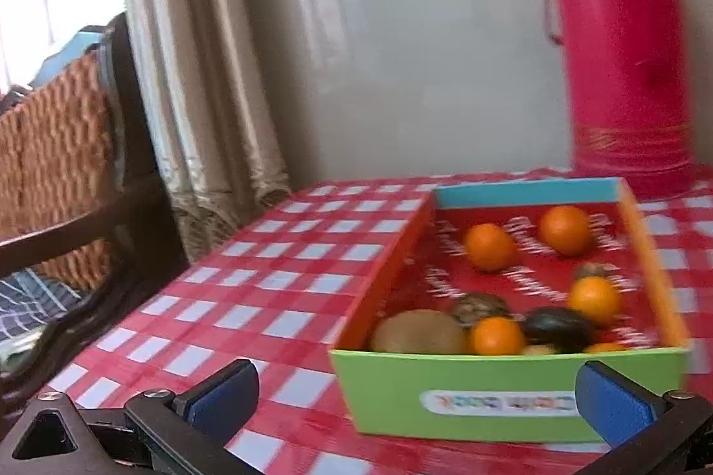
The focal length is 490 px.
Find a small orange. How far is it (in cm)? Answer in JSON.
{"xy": [496, 336], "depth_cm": 25.9}
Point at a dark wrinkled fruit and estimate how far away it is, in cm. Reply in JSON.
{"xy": [561, 327], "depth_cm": 25.2}
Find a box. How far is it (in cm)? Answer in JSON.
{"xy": [449, 398], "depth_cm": 21.3}
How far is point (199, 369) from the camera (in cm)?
31.8
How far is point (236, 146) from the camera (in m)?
0.701
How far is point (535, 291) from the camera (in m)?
0.344
